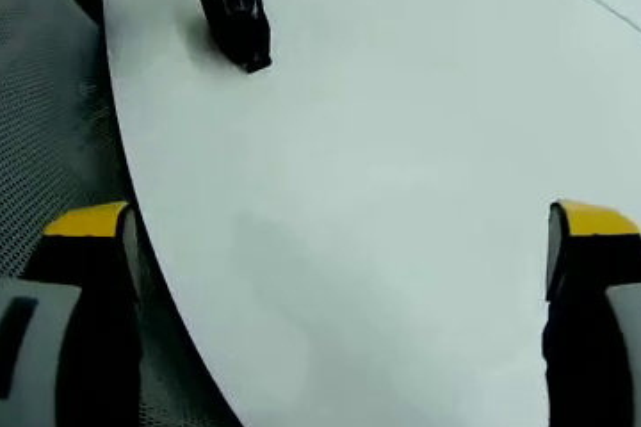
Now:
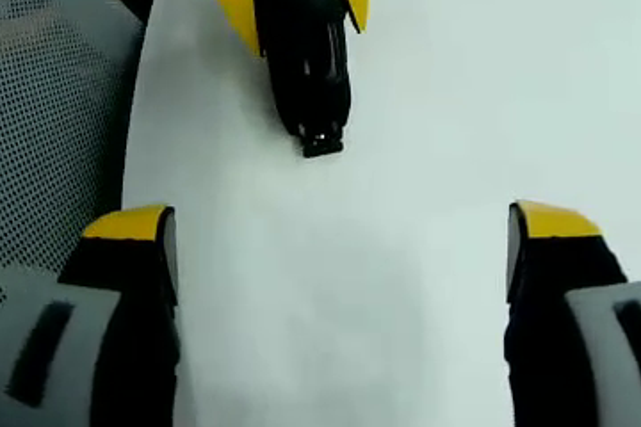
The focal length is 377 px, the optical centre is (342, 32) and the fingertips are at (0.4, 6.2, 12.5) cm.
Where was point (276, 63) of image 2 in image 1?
[211, 11]
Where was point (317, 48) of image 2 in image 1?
out of view
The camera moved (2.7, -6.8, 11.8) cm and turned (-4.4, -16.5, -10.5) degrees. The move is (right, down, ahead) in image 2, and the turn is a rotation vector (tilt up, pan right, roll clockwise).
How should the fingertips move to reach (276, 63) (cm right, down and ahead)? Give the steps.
Match in image 1: (211, 11)
Lens distortion: small
With the camera's turn undone = (211, 11) rotated by (4.4, 16.5, 10.5) degrees = (332, -29)
Parallax in y = -29 − 63 = -92 px
Pixels from centre = -29 − 32 = -61 px
Depth = (focal length × move down − pixels from centre × move ahead) / parallax = (377 × (-6.8) − (-61) × 11.8) / (-92) = (-2563.6 − (-719.8)) / (-92) = -1843.8 / (-92) = 20.0 cm
Right of the camera = (x − centre x) × depth / focal length = (276 − 342) × 20.0 / 377 = -3.5 cm
Down from the camera = (y − centre y) × depth / focal length = (63 − 32) × 20.0 / 377 = 1.6 cm
From the fingertips = (right, down, depth) − fingertips = (-3.5, 1.6, 20.0) − (0.4, 6.2, 12.5) = (-3.9, -4.6, 7.5) cm
Would closing now pinch that exact spot? no
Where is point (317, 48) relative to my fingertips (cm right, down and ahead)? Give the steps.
Match in image 1: out of view, so can't triangulate
Estimated depth ≈ 19.3 cm
Right of the camera = (x − centre x) × depth / focal length = (317 − 342) × 19.3 / 377 = -1.3 cm
Down from the camera = (y − centre y) × depth / focal length = (48 − 32) × 19.3 / 377 = 0.8 cm
From the fingertips = (right, down, depth) − fingertips = (-1.3, 0.8, 19.3) − (0.4, 6.2, 12.5) = (-1.7, -5.4, 6.8) cm
Would closing now pinch that exact spot? no
